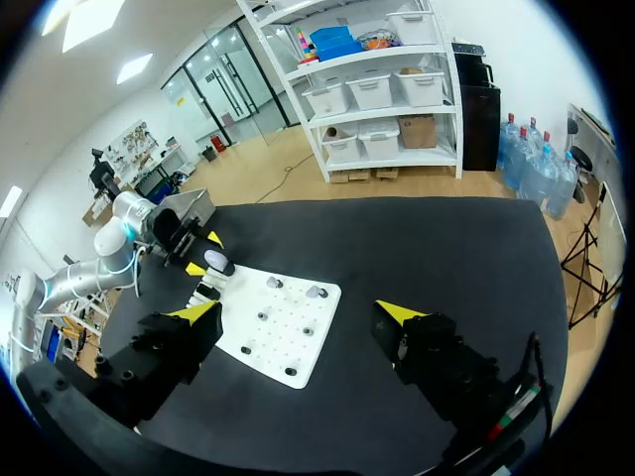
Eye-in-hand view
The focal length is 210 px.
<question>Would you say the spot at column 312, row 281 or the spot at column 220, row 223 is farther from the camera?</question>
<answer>The spot at column 220, row 223</answer>
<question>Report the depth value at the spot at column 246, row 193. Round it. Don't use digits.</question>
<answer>Two hundred thirty-four centimetres</answer>
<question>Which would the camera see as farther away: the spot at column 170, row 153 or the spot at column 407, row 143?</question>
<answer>The spot at column 170, row 153</answer>
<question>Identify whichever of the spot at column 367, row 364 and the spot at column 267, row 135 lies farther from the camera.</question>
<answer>The spot at column 267, row 135</answer>
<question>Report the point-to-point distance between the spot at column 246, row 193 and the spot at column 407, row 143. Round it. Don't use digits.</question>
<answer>One hundred seventy-seven centimetres</answer>
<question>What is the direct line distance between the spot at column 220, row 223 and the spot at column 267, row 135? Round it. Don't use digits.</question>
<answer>Three hundred fifty-seven centimetres</answer>
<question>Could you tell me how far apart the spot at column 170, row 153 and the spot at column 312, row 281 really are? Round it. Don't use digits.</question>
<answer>Four hundred ninety-four centimetres</answer>
